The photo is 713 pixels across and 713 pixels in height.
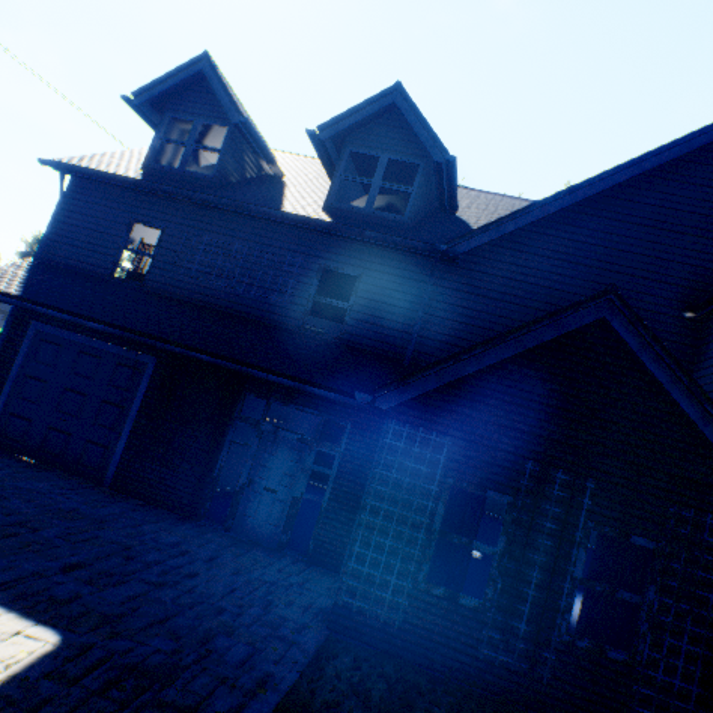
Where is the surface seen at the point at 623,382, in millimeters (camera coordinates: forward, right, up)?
(6704, 3894, -377)

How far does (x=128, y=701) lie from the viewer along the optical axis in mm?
4568

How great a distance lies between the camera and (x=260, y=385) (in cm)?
1064

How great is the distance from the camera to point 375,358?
998 centimetres

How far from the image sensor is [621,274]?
9372 mm

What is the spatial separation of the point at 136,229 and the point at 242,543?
400 inches

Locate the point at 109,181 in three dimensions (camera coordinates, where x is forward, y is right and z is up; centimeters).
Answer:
(1224, -595, 426)

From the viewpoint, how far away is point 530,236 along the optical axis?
9941 millimetres

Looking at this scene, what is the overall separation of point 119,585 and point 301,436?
14.1 feet

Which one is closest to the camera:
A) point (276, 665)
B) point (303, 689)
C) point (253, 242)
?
point (303, 689)

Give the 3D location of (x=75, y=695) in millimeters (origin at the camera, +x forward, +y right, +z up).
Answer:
(4506, -2479, -3019)

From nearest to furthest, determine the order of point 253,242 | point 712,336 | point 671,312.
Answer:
point 712,336 < point 671,312 < point 253,242

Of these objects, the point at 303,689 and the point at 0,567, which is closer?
the point at 303,689

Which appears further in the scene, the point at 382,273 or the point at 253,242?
the point at 253,242

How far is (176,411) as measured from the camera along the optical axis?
10.9m

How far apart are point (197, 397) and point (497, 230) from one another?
7.35 meters

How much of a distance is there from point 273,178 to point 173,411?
705 cm

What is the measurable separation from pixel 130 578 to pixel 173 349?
13.8 ft

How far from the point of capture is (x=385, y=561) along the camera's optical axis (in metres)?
6.98

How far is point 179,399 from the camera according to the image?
1099cm

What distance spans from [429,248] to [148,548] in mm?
7509

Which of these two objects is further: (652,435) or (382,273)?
(382,273)

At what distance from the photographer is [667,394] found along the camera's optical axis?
654cm
